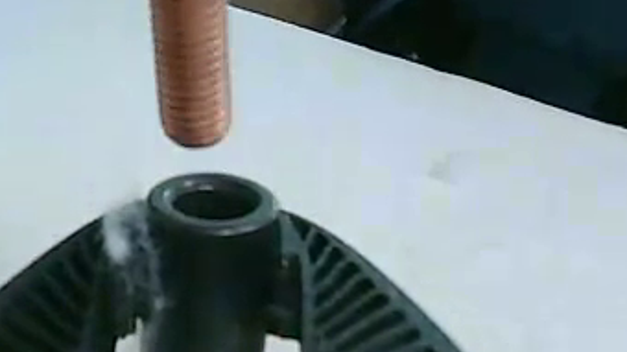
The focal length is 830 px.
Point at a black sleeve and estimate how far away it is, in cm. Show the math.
Pixel: (211, 301)
Endpoints: (149, 307), (271, 310)
Size in pixels = √((271 − 149)² + (310 − 307)²) = 122 px
Physical size ≈ 1.8 cm
Distance = focal length × physical size ÷ size in pixels = 830 × 1.8 ÷ 122 = 12.2 cm
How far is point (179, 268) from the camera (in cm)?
11.5
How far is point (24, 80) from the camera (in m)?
0.450
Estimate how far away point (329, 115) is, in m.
0.440
